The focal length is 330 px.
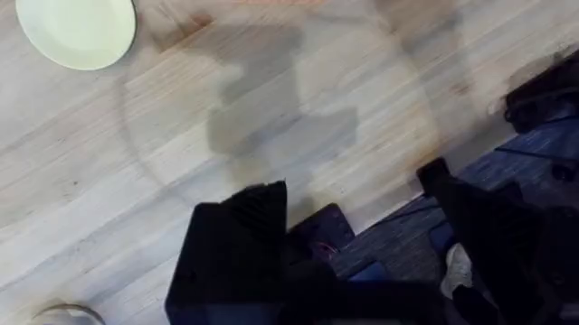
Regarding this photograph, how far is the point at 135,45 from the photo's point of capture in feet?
1.245

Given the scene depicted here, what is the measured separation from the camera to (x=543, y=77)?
487 mm

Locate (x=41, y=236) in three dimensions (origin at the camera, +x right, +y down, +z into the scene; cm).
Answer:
(-31.3, 9.1, 42.0)

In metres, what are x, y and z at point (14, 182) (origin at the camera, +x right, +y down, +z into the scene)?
(-0.327, 0.020, 0.396)

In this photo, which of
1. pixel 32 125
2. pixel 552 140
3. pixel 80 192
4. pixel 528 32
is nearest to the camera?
pixel 32 125

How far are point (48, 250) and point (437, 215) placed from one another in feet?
4.782

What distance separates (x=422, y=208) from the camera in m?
1.465

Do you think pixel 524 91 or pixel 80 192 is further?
pixel 524 91

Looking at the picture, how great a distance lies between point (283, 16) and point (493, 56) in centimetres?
30.6

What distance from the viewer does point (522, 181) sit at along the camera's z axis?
162.8 centimetres

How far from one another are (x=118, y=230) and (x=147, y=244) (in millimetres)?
41

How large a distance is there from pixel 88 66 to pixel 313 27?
268mm

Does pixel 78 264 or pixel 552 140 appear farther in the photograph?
pixel 552 140

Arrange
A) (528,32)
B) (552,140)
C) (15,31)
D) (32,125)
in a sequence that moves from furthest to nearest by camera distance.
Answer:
(552,140) → (528,32) → (32,125) → (15,31)

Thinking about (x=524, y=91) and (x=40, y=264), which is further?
(x=524, y=91)

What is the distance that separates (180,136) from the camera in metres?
0.417

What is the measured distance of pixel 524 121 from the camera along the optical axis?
1.592ft

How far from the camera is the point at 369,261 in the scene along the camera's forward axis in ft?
4.877

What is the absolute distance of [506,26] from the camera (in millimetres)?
459

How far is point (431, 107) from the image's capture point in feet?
1.550

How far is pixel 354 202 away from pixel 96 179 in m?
0.351

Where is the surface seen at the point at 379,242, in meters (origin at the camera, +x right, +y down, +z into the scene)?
(0.413, 0.342, 1.470)

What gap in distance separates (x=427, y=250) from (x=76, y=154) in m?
1.504
